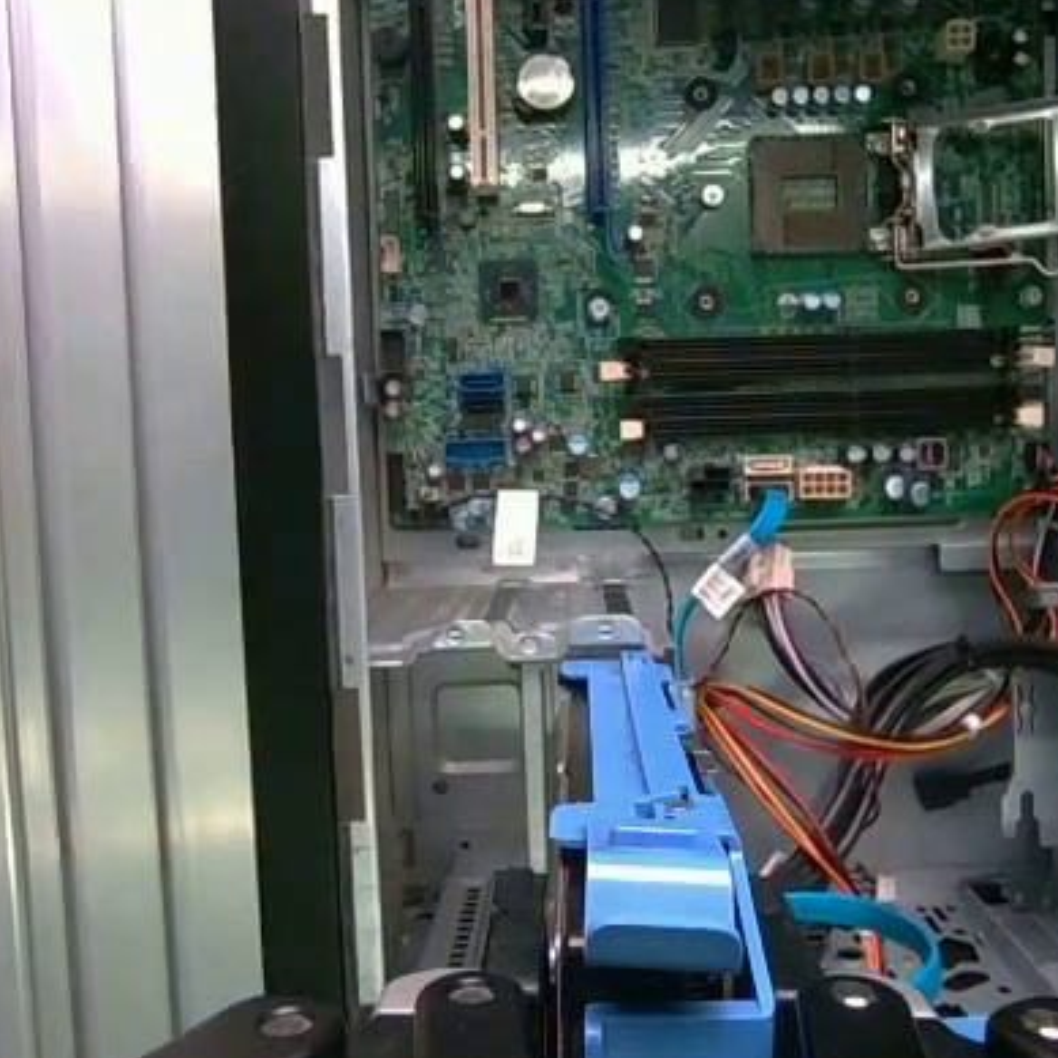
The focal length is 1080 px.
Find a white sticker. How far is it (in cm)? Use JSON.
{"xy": [518, 504], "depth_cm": 33.8}
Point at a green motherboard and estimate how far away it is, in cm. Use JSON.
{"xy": [651, 314], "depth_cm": 39.1}
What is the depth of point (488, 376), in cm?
38.7
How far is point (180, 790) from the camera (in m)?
0.423
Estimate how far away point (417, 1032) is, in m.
0.104
